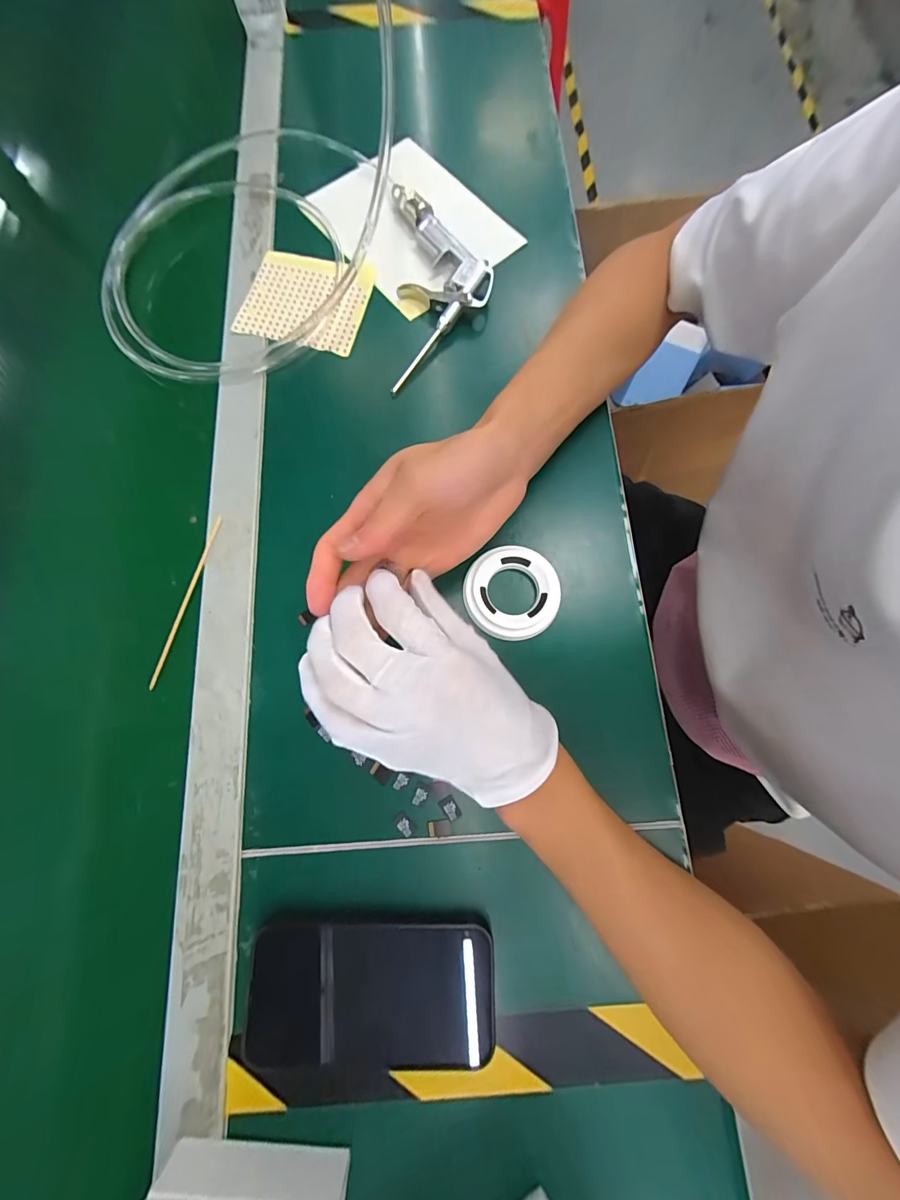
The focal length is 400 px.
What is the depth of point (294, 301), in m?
0.373
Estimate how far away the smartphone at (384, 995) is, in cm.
24.4
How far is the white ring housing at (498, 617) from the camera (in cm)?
30.6
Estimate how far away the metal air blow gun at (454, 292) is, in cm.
36.9
